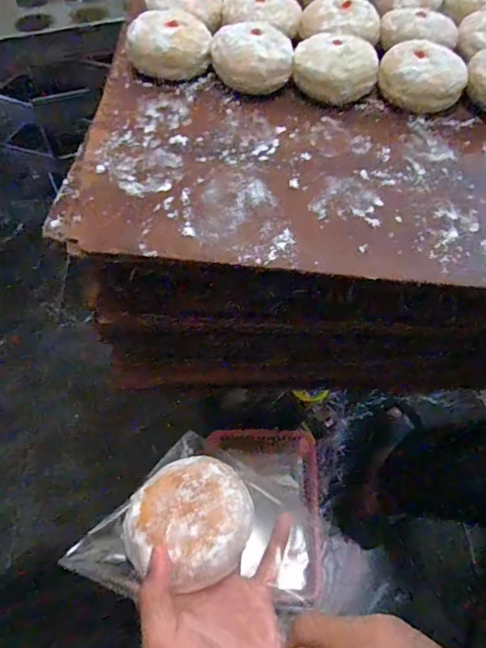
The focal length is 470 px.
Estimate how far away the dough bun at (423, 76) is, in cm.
50.3
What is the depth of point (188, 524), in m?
0.315
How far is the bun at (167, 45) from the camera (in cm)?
49.8
